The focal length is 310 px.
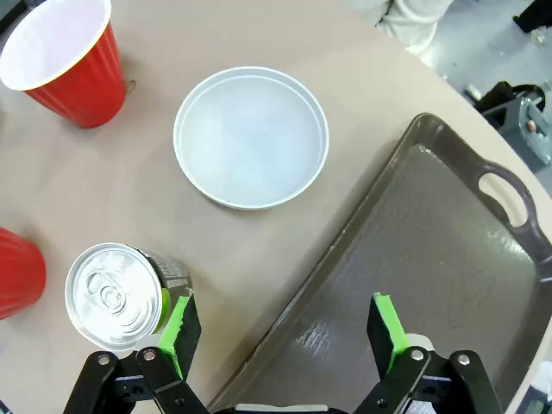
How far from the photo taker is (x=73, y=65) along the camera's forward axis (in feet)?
0.498

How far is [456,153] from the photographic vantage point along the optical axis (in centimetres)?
28.1

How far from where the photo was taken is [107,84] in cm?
20.9

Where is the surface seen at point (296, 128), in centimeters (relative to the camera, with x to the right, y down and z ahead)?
(1.3, -7.1, 25.6)

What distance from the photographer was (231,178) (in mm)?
259

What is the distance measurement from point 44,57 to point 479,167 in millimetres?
394

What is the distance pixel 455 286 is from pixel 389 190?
11.7 centimetres

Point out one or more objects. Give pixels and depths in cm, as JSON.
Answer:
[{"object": "grey-blue bowl", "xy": [251, 139], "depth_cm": 26.6}, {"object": "desk", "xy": [113, 194], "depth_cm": 24.5}]

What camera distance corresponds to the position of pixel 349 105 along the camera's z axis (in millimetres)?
288

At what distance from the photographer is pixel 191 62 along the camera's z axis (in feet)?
0.905

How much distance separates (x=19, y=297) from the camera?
180 mm

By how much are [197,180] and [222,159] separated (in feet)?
0.126

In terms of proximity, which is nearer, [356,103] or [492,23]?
[356,103]

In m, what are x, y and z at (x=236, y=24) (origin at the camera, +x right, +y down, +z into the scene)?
(-0.046, -0.202, 0.291)

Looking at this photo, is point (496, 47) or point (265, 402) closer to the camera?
point (265, 402)

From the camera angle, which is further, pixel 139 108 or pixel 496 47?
pixel 496 47

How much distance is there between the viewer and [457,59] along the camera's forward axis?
1217 millimetres

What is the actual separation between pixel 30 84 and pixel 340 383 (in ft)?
1.072
